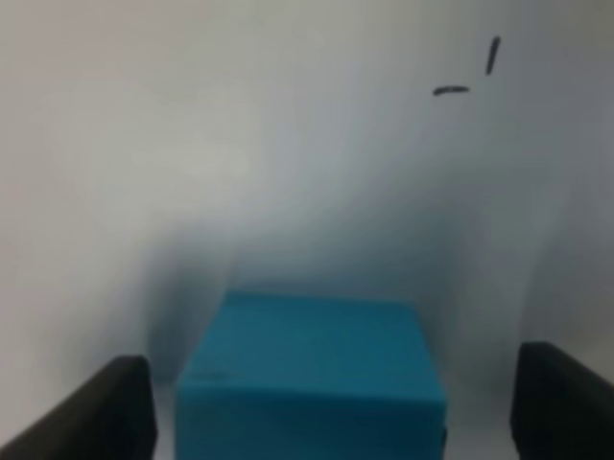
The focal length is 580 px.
How far does the spot at (483, 265) lie from the point of view of this shot, in m? Leave out the unit. Answer: 0.126
Say the depth of the spot at (14, 333). (Unit: m) Leave out the unit. Answer: 0.132
Say the depth of the spot at (202, 96). (Unit: m) Leave out the unit. Answer: 0.120
Which is at a greater distance from the camera, the spot at (296, 385) or the spot at (269, 281)? Answer: spot at (269, 281)
